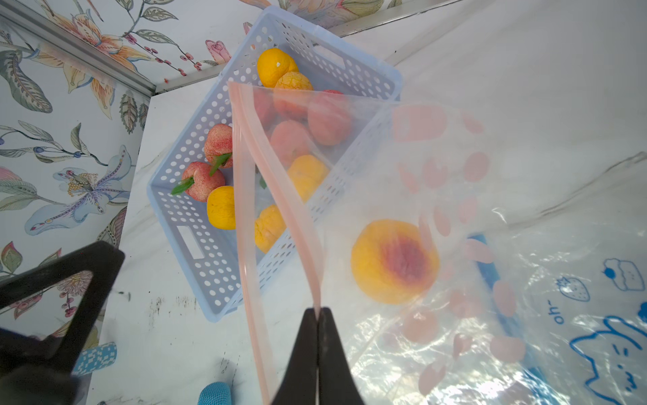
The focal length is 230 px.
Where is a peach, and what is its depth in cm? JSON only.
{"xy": [219, 145], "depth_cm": 35.1}
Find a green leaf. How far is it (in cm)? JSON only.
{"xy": [185, 183], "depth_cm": 36.3}
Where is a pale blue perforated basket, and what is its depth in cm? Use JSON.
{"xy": [338, 68], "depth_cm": 29.7}
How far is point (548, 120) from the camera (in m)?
0.24
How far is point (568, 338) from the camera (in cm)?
20.2
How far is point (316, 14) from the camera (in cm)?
39.3
